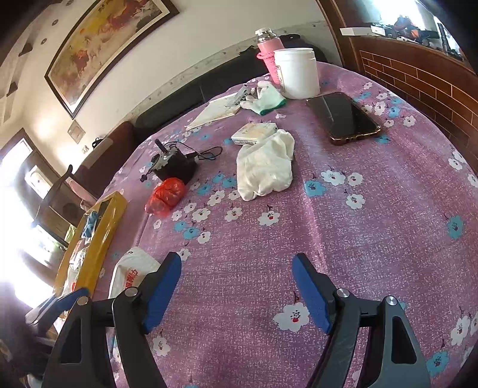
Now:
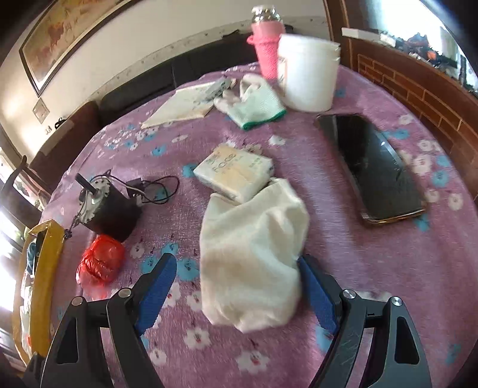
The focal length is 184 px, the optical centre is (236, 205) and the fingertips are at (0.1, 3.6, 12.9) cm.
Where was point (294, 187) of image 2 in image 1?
[288, 131]
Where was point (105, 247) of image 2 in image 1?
[173, 182]
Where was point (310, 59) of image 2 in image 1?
[294, 63]
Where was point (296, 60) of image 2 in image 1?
[286, 66]
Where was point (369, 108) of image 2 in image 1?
[344, 86]
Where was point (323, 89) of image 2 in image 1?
[308, 81]
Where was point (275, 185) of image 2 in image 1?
[277, 131]
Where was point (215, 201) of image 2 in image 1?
[244, 147]
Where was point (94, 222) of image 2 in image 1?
[165, 171]
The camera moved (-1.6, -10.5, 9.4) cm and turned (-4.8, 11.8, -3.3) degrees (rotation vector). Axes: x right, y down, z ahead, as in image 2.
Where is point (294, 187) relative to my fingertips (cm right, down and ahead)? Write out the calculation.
Match in image 1: (288, 131)
Lens distortion: too large to triangulate
Estimated depth ≈ 15.4 cm
Right of the camera ≈ 5.1 cm
Down from the camera ≈ -1.6 cm
Offset = (right, down, depth) - fingertips = (5.1, -1.6, 15.4) - (0.1, 3.6, 12.9) = (5.0, -5.2, 2.5) cm
If I closed now, would that point be between the fingertips? no
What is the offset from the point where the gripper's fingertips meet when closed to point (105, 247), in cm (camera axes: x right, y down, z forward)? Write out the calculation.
Match in image 1: (173, 182)
Lens distortion: too large to triangulate
Estimated depth ≈ 14.4 cm
Right of the camera ≈ -12.9 cm
Down from the camera ≈ 4.1 cm
Offset = (right, down, depth) - fingertips = (-12.9, 4.1, 14.4) - (0.1, 3.6, 12.9) = (-13.0, 0.5, 1.5) cm
If I closed now, would that point be between the fingertips? no
